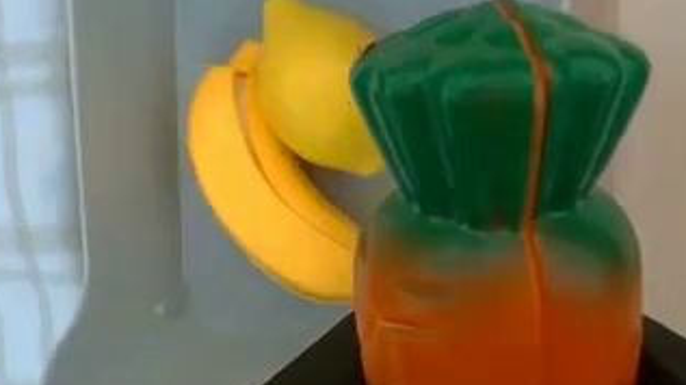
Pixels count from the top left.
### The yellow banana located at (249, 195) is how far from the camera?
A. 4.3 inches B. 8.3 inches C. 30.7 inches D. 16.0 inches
B. 8.3 inches

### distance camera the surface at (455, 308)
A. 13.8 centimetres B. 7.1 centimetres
B. 7.1 centimetres

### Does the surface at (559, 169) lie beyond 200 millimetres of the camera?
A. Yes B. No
B. No

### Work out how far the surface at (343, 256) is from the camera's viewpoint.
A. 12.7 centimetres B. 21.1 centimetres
B. 21.1 centimetres

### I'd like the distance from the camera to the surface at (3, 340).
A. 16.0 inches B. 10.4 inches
B. 10.4 inches

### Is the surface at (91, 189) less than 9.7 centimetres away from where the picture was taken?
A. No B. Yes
A. No

